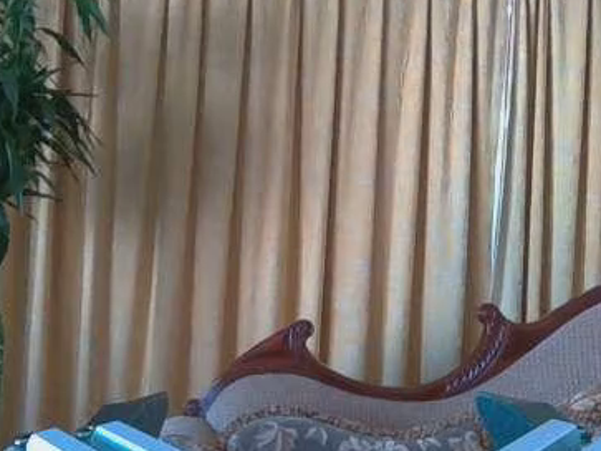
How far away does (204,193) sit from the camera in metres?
2.567

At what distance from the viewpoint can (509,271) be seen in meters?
2.500

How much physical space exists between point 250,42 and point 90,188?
853mm

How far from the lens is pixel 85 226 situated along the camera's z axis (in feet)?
8.384

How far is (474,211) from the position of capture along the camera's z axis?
252.0cm

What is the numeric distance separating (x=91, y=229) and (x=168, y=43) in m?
0.789

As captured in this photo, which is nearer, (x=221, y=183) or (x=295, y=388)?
(x=295, y=388)

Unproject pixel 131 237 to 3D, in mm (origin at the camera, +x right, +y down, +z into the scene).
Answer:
(-664, 51, 2559)

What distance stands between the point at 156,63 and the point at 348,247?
104.5 cm

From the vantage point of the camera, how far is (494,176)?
8.289 feet

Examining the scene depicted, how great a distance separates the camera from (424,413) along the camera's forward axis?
186.2cm

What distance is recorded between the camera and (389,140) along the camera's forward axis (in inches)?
100.50

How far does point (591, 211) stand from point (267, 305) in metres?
1.317

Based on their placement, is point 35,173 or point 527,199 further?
point 527,199

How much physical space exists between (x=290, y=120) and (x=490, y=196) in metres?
0.827

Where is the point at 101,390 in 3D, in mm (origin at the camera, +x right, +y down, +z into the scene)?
(-776, 645, 2509)

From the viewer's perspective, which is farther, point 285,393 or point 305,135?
point 305,135

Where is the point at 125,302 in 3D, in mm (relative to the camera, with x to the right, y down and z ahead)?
(-690, 305, 2546)

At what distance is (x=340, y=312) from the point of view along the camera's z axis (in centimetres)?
251.1

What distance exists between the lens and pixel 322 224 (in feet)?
8.316

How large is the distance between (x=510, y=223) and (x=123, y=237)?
1.504 meters
